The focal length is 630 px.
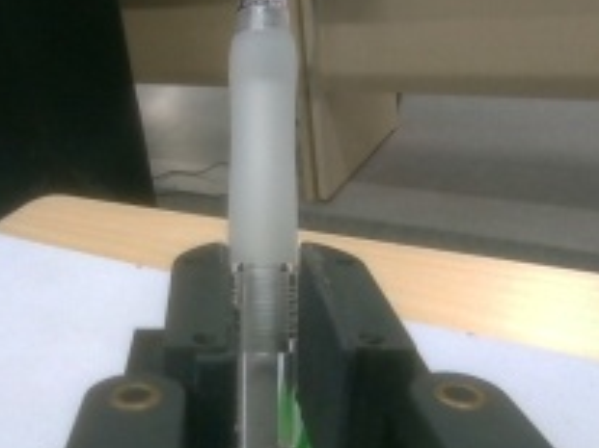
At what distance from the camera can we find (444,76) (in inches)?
63.47

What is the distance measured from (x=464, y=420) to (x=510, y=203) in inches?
72.97

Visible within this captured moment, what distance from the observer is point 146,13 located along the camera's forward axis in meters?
1.82

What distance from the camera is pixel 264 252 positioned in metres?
0.09

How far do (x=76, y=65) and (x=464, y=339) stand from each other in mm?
1029

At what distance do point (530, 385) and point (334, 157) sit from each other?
5.370 ft

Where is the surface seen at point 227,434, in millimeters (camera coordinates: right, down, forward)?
(-9, 26, 75)

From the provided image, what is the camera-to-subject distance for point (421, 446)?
0.07 m

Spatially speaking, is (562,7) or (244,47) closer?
(244,47)

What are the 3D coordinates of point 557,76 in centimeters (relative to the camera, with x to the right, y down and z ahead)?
(57.0, -33.0, 153.0)

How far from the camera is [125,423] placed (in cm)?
6.2

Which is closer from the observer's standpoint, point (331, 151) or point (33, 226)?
point (33, 226)

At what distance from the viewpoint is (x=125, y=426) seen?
2.41 inches

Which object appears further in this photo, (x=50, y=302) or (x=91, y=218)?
(x=91, y=218)

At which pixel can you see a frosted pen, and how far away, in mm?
(261, 111), 88 mm

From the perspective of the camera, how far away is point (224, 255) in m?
0.09

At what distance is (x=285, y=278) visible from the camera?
0.288ft

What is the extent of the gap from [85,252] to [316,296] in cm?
35.8
